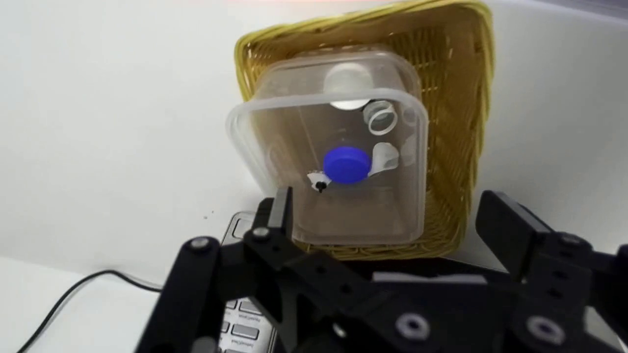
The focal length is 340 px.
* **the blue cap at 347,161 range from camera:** 27 centimetres
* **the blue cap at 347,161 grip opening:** 4 centimetres
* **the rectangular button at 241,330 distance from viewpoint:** 30 centimetres
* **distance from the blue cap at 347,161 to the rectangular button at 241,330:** 18 centimetres
